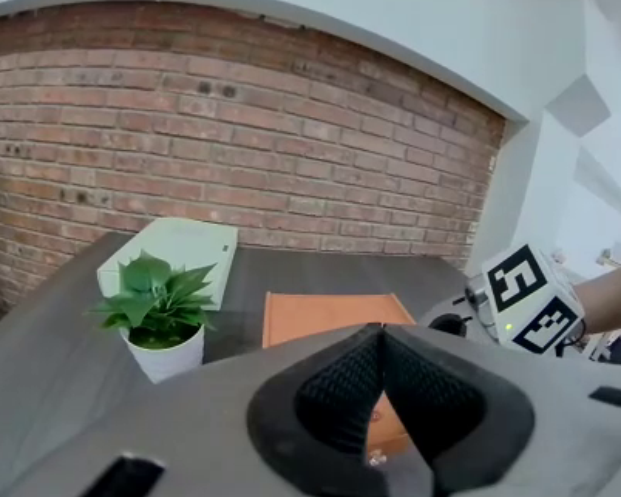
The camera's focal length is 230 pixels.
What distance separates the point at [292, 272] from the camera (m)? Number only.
0.672
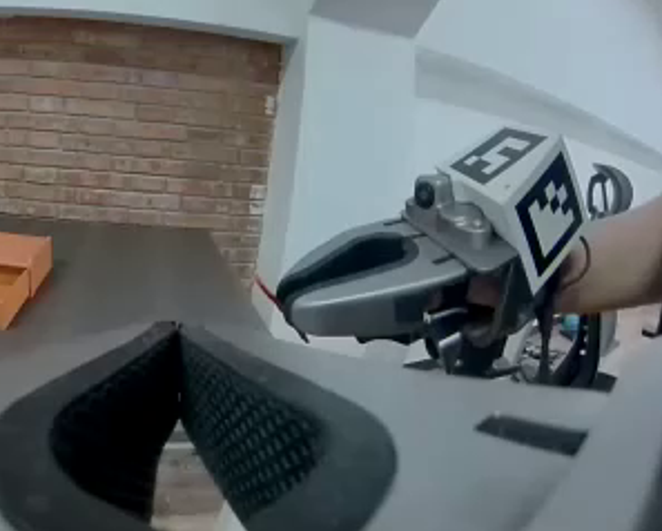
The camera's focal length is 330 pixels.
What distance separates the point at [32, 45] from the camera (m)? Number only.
0.585
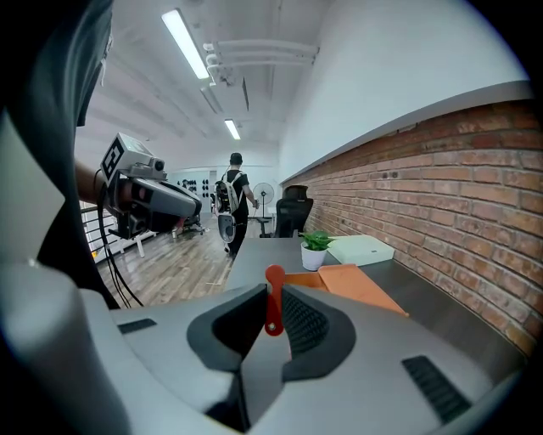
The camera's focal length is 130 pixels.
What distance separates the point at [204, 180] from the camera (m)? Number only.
4.553
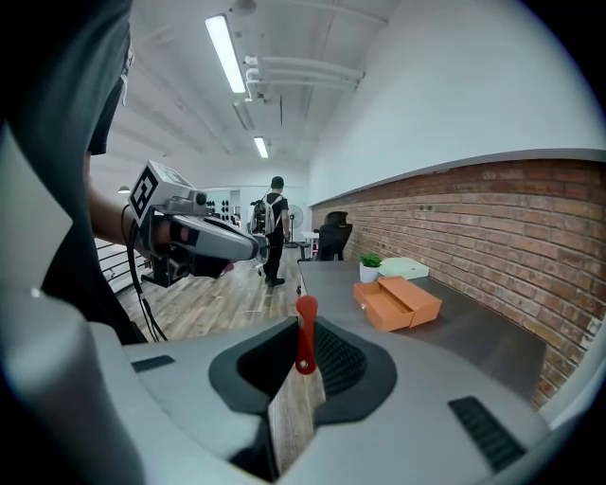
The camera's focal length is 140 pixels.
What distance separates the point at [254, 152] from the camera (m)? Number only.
4.252
